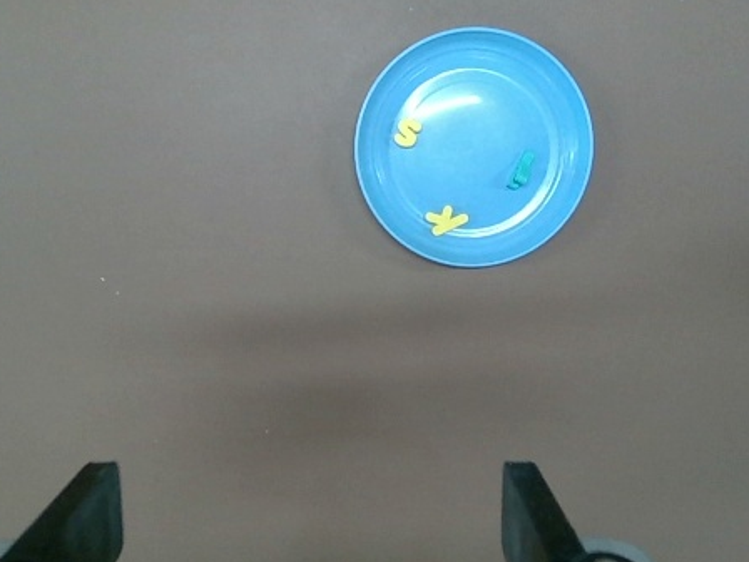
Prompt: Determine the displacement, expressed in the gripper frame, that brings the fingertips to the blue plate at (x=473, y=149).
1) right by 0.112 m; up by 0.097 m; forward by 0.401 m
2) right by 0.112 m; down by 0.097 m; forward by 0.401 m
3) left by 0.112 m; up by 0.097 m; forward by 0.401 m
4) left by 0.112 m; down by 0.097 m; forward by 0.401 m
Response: 1

